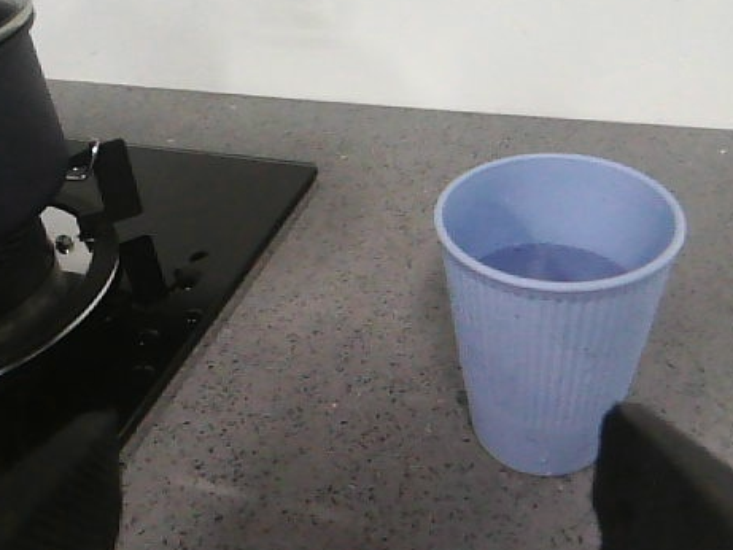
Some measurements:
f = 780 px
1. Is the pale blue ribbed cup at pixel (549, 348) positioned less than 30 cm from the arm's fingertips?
yes
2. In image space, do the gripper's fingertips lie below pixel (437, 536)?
no
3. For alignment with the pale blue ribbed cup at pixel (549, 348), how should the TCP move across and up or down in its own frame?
6.1 cm right, 4.8 cm down
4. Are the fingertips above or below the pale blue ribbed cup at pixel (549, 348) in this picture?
below
